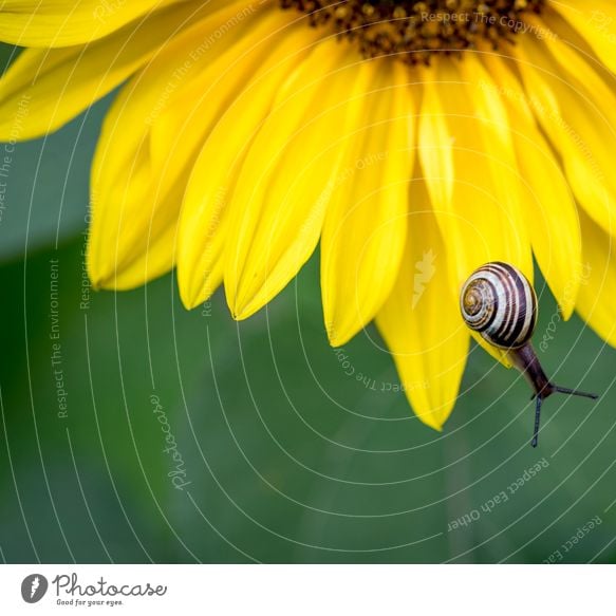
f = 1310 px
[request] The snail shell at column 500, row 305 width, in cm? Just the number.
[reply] 1.7
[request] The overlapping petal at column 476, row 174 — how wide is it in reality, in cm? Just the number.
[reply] 1.7
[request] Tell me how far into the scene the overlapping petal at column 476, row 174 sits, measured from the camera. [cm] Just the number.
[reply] 24.8
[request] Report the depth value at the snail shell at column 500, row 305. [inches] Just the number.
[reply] 9.9
